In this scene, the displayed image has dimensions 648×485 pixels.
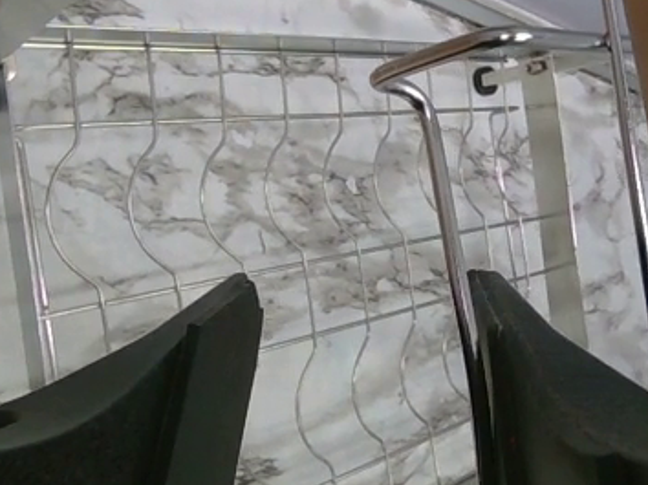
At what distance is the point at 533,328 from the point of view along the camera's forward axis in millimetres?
108

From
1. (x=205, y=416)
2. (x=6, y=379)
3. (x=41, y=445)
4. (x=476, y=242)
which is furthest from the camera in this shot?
(x=476, y=242)

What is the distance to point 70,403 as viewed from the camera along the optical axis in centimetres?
8.5

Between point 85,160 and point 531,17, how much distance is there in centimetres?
40.5

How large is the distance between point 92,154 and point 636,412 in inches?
13.47

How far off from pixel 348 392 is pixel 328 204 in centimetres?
12.3

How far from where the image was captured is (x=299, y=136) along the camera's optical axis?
452 mm

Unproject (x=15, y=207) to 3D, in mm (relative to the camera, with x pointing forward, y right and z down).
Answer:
(354, -146, -17)

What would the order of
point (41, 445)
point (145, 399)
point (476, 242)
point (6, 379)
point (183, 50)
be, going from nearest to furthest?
1. point (41, 445)
2. point (145, 399)
3. point (6, 379)
4. point (183, 50)
5. point (476, 242)

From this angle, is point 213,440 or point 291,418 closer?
point 213,440

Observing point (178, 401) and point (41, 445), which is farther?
point (178, 401)

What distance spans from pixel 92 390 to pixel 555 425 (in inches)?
2.11

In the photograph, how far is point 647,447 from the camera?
0.195 ft

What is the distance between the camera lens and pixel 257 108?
1.424ft

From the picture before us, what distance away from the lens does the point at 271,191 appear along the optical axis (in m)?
0.440

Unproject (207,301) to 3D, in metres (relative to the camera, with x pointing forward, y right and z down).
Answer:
(0.127, -0.020, 0.010)

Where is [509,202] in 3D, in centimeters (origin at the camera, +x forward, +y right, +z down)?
(57.6, 15.2, -3.3)

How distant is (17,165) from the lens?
0.353 meters

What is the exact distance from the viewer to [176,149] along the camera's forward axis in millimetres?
403

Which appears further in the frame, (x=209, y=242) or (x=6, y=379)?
(x=209, y=242)

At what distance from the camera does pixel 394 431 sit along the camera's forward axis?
19.66 inches

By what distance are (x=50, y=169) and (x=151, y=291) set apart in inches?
3.22

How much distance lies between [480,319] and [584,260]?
56.7cm
